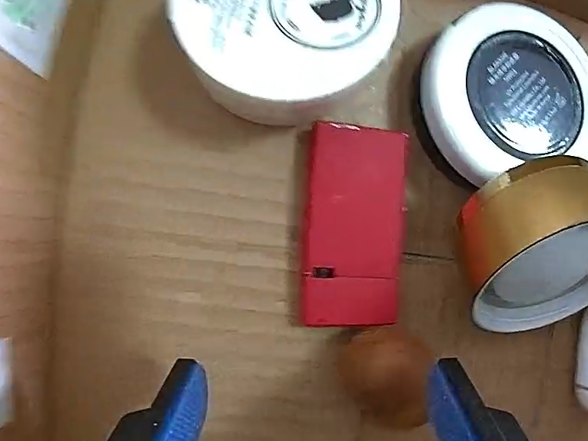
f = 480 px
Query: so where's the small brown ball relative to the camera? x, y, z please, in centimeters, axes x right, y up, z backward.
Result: 2.3, -4.2, -14.6
